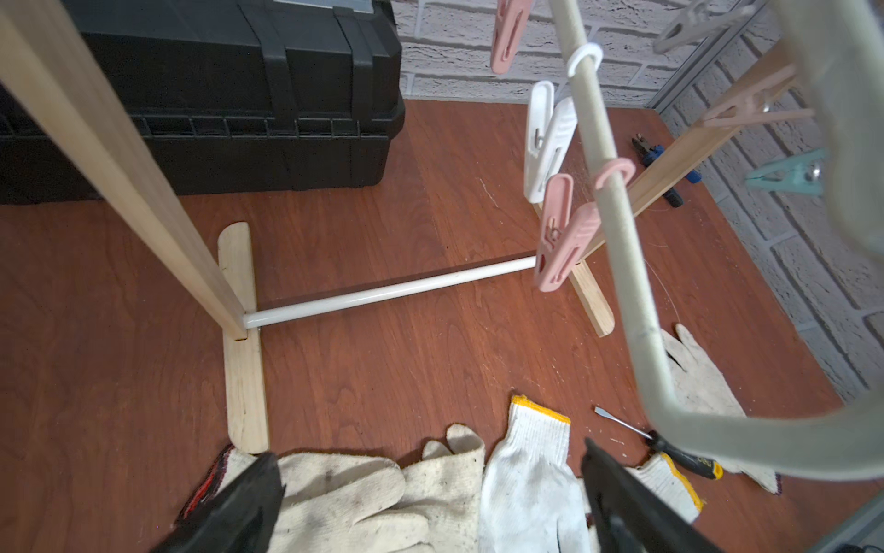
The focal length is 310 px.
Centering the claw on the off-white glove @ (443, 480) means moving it 0.008 meters right and 0.199 meters down.
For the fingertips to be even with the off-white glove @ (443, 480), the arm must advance 0.122 meters.
